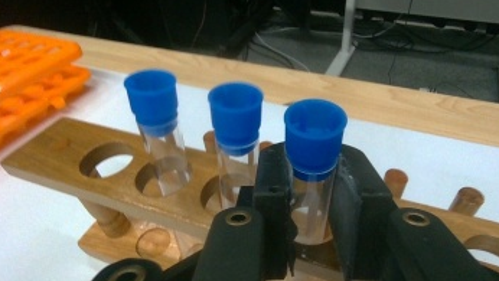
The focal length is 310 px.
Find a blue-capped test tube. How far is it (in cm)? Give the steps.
Location: (234, 98)
Edges: (233, 82), (246, 185)
Span in pixels = √((246 - 233)² + (185 - 82)²) = 104 px
Real span ≈ 3.2 cm
Distance from the camera = focal length × real span / span in pixels = 310 × 3.2 / 104 = 9.5 cm
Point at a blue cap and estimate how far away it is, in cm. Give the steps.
Location: (315, 117)
Edges: (315, 100), (315, 179)
Span in pixels = 179 - 100 = 79 px
Real span ≈ 1.9 cm
Distance from the camera = focal length × real span / span in pixels = 310 × 1.9 / 79 = 7.5 cm
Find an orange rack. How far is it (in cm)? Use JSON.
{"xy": [26, 78], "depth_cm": 27.0}
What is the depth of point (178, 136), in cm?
11.5
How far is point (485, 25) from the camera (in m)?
1.694
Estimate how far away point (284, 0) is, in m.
1.778
